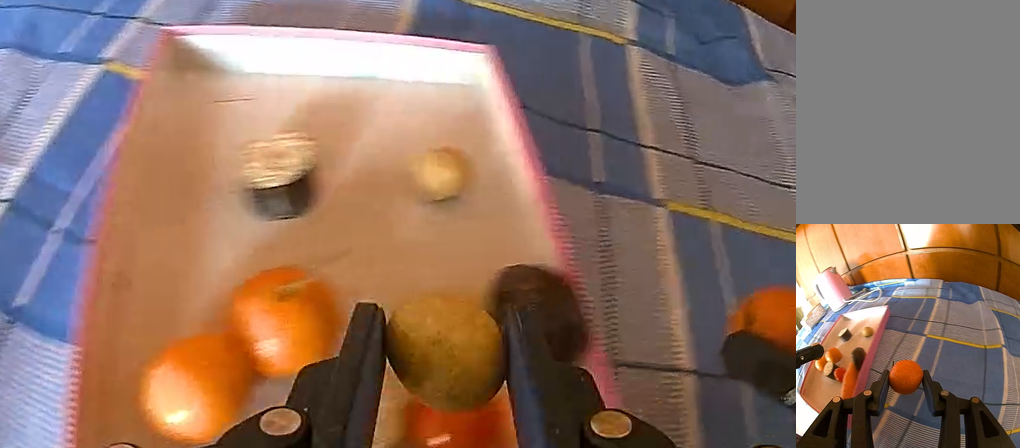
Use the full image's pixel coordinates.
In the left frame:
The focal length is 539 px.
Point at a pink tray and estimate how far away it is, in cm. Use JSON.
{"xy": [167, 129], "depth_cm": 24.5}
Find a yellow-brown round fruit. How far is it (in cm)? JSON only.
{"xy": [446, 350], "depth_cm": 10.9}
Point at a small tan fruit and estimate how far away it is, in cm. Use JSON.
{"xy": [440, 174], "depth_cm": 24.8}
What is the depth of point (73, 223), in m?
0.210
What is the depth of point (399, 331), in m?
0.113
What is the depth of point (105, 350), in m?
0.165
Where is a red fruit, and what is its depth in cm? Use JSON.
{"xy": [451, 431], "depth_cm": 16.4}
